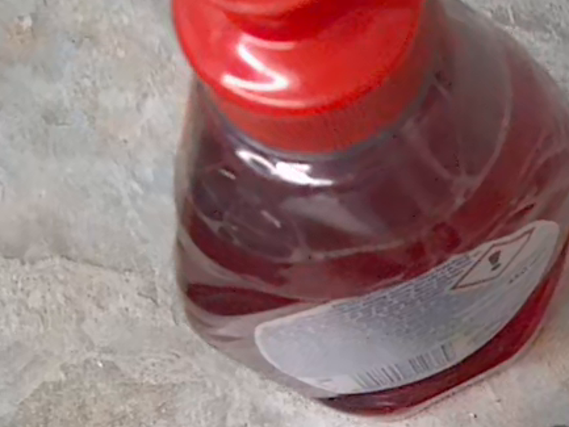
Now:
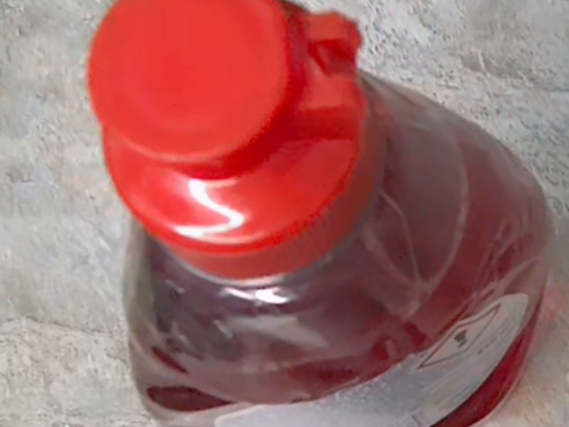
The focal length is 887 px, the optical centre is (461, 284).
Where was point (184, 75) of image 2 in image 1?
out of view
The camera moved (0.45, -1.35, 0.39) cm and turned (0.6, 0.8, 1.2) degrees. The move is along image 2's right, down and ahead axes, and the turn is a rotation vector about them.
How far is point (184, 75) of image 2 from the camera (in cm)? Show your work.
Same point in image 1: out of view, so can't triangulate
Depth ≈ 9.1 cm
